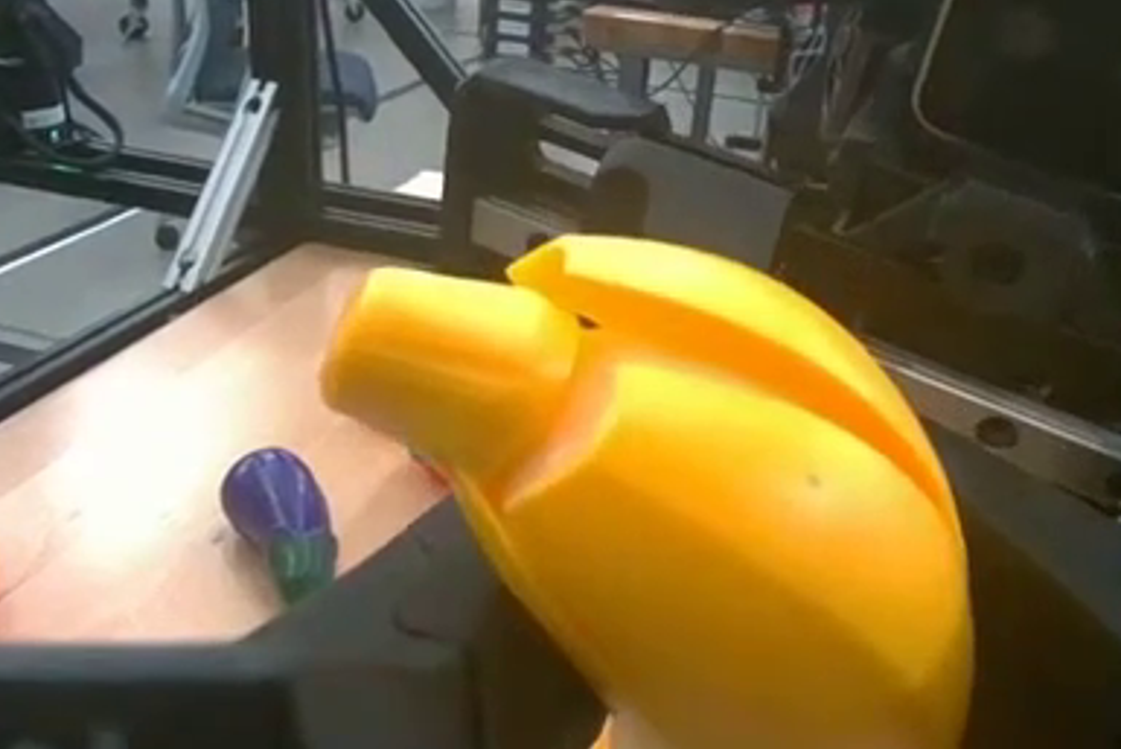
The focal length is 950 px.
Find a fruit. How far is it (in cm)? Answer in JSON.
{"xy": [685, 534], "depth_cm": 6.6}
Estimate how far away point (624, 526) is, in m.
0.07
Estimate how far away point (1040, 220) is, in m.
0.15
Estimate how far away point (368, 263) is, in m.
0.65
